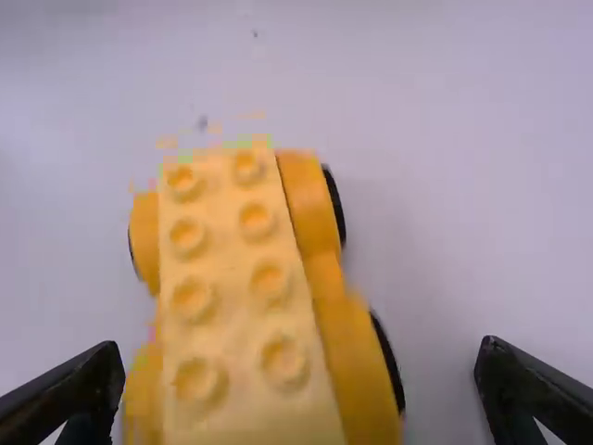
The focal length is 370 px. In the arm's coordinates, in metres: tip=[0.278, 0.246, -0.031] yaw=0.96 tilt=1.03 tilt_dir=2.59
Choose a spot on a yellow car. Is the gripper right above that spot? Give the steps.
Yellow car: at (259, 287)
Where the gripper would land: (300, 360)
Gap right in the picture ≈ -0.006 m
Gap up in the picture ≈ 0.008 m
Picture right, in the arm's axes = (cos(yaw), sin(yaw)) = (cos(0.96), sin(0.96)) = (0.574, 0.819)
Picture up, in the arm's axes = (-sin(yaw), cos(yaw)) = (-0.819, 0.574)
Move = gap right · picture right + gap up · picture up = -0.006 · (0.574, 0.819) + 0.008 · (-0.819, 0.574) = (-0.010, 0.000) m
Target = tip + move = (0.278, 0.246) + (-0.010, 0.000) = (0.268, 0.246) m
Distance to move = √((-0.010)² + 0.000²) = 0.010 m
Lined up (within 0.02 m)? 0.010 < 0.02, so yes
